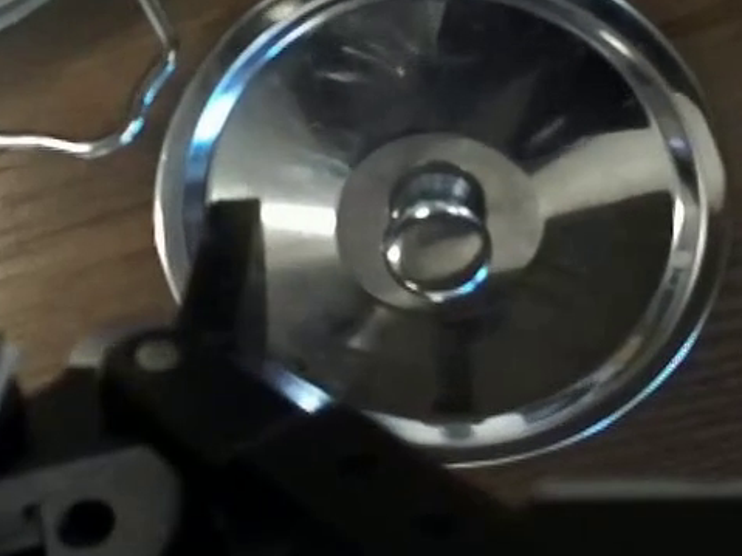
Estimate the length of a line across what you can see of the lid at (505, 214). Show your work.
Actual size: about 9.6 cm
Edges: (190, 85), (710, 299)
Apparent size = sqrt((710 - 190)^2 + (299 - 85)^2) = 562 px
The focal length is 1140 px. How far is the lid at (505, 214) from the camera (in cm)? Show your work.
Depth = focal length * actual size / apparent size = 1140 * 9.6 / 562 = 19.5 cm
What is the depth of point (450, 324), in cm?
20.1
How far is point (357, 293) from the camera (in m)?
0.200
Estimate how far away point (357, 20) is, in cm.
18.5
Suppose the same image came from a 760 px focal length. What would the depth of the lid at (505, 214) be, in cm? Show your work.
Depth = focal length * actual size / apparent size = 760 * 9.6 / 562 = 13.0 cm
